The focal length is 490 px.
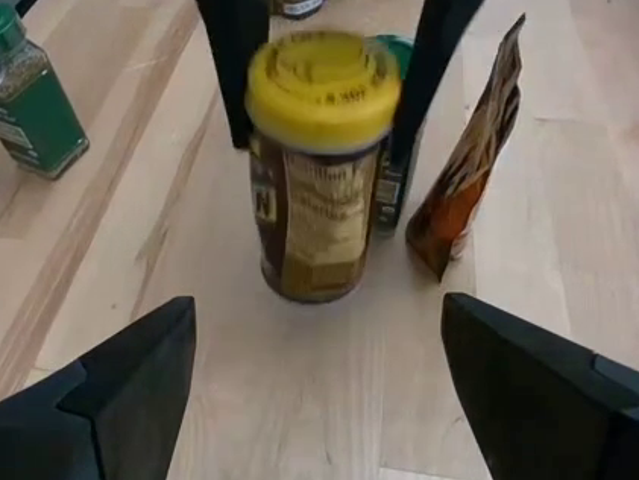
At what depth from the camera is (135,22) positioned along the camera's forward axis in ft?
1.455

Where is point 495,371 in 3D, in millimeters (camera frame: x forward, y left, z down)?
(88, -30, 23)

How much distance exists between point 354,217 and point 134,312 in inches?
6.29

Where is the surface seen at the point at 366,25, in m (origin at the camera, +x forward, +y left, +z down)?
(0.434, -0.040, -0.189)

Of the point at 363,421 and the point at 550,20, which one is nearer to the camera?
the point at 363,421

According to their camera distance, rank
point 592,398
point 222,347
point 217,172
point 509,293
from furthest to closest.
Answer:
point 217,172
point 509,293
point 222,347
point 592,398

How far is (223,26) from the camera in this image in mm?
153

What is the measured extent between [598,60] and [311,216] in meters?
0.345

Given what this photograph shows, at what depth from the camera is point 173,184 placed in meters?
0.326

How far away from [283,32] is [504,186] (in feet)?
0.766

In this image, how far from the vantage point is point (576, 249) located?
29.9 cm

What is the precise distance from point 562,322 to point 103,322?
0.815 ft

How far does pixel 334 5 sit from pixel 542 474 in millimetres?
452

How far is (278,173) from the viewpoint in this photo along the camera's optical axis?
0.539 ft

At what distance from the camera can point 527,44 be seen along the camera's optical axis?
41.5 centimetres

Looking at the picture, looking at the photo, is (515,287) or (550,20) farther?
(550,20)

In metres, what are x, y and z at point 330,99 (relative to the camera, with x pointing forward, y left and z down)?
(0.143, -0.003, -0.041)

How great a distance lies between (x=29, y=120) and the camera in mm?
289

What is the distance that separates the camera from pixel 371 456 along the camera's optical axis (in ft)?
0.756

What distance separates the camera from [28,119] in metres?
0.289

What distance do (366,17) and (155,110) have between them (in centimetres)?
20.7

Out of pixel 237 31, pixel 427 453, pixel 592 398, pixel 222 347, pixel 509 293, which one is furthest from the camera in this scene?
pixel 509 293

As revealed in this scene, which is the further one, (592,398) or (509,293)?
(509,293)
